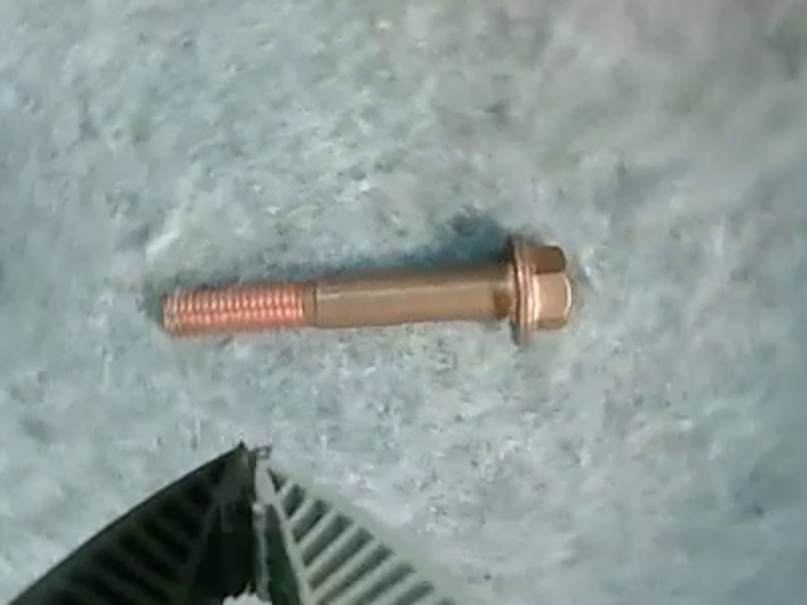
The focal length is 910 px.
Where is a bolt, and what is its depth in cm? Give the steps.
Location: (368, 295)
Edge pixels: (176, 289), (571, 289)
Apparent size = 571 - 176 = 395 px
Real size ~ 7.5 cm
Distance from the camera = focal length * real size / apparent size = 910 * 7.5 / 395 = 17.3 cm
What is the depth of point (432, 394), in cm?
18.0
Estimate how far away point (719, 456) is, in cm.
18.0
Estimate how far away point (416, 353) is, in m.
0.178
